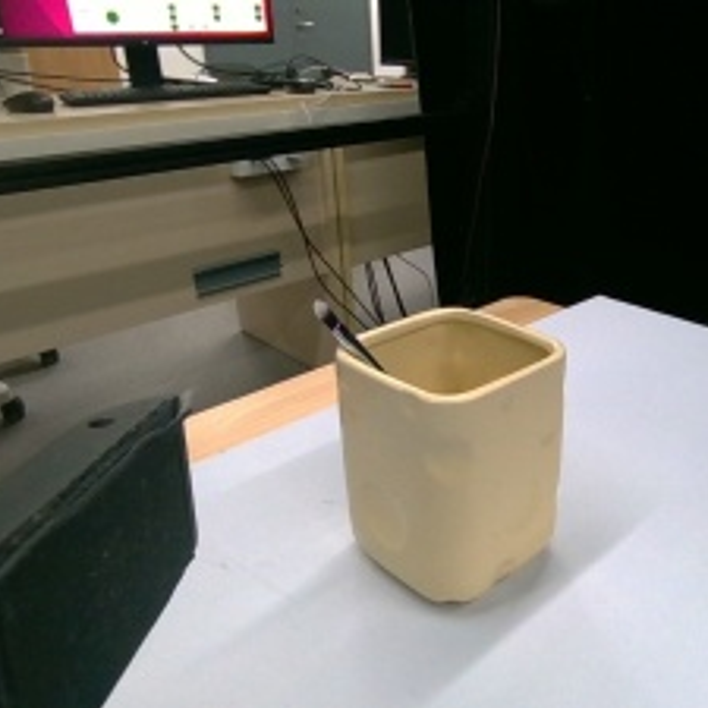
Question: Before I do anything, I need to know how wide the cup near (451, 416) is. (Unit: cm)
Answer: 9.5

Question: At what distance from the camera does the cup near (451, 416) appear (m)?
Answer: 0.257

